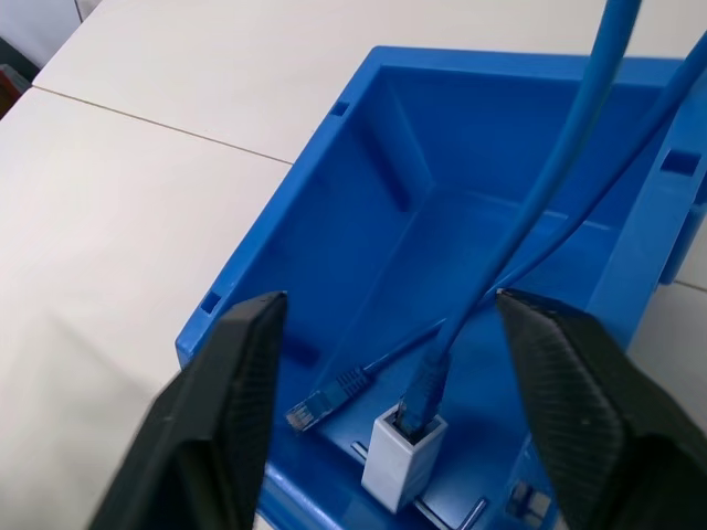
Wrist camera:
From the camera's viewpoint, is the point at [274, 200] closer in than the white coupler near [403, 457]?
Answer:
no
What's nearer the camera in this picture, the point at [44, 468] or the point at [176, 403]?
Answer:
point at [176, 403]
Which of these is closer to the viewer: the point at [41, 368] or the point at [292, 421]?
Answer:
point at [292, 421]
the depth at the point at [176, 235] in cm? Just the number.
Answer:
32.2
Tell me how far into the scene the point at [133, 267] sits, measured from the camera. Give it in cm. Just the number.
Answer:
32.7
